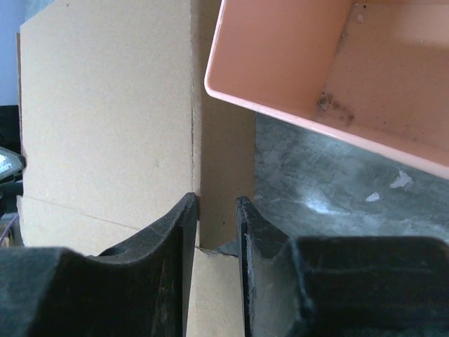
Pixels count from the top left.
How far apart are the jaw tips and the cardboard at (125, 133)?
3.2 in
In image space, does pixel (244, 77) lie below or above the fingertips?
above
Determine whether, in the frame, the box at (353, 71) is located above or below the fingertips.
above
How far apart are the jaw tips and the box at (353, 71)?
3.8 in
